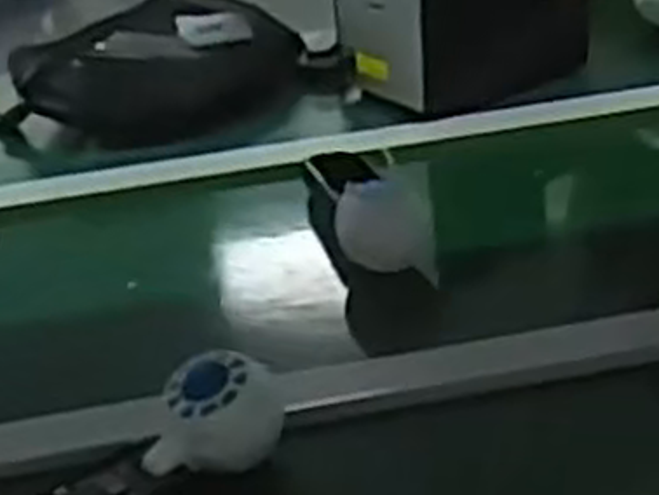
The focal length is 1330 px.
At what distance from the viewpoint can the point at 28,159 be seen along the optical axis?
4.018ft

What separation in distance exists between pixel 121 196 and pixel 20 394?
0.245 m

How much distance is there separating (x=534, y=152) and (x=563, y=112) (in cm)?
5.4

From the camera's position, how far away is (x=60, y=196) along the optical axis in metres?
1.086

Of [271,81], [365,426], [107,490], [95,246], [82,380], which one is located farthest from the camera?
[271,81]

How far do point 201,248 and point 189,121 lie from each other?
0.222 meters

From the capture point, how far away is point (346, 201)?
891 millimetres

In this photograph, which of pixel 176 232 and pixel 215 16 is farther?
pixel 215 16

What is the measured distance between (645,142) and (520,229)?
0.779ft

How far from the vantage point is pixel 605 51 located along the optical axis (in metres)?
1.310

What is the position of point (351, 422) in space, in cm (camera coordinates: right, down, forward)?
(1.2, 9.9, 74.7)

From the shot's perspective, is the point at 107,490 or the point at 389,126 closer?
the point at 107,490

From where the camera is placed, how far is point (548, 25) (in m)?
1.172

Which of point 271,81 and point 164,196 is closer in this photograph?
point 164,196

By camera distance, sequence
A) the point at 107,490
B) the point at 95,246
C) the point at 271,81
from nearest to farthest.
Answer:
the point at 107,490, the point at 95,246, the point at 271,81

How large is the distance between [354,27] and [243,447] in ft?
1.847

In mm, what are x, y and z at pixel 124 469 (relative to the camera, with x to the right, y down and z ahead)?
(-106, 115, 687)

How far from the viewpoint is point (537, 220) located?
46.98 inches

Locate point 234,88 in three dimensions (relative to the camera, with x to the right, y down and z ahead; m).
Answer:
(-0.086, -0.145, 1.226)

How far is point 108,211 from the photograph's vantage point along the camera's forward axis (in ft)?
3.513

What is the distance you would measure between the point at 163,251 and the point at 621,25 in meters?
0.551

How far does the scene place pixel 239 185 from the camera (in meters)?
1.116

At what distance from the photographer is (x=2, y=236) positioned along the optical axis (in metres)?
1.017
